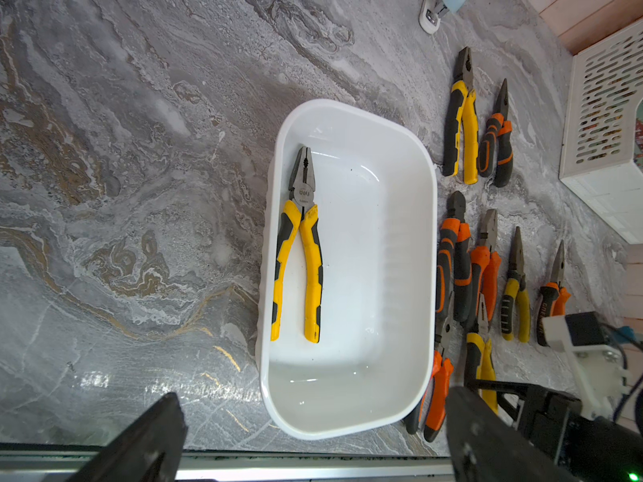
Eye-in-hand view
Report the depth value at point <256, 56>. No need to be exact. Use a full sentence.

Point <256, 56> lies at roughly 26 centimetres from the camera.

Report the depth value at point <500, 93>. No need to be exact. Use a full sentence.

Point <500, 93> lies at roughly 42 centimetres from the camera.

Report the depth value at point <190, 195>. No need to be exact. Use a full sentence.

Point <190, 195> lies at roughly 23 centimetres from the camera.

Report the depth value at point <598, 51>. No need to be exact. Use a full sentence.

Point <598, 51> lies at roughly 50 centimetres from the camera.

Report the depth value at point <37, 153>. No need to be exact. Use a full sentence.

Point <37, 153> lies at roughly 18 centimetres from the camera.

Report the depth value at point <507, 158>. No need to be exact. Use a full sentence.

Point <507, 158> lies at roughly 41 centimetres from the camera.

